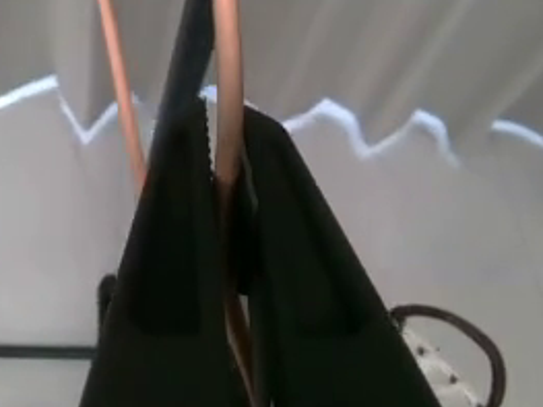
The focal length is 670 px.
estimated depth of the surface at (339, 100): 1.39m
the surface at (143, 85) camera distance: 1.24m
camera-to-surface at (387, 46) distance: 1.22m
sensor-to-surface at (62, 224) distance: 1.18m
estimated depth of the surface at (281, 46): 1.19m
lens-to-surface at (372, 168) distance: 1.41m
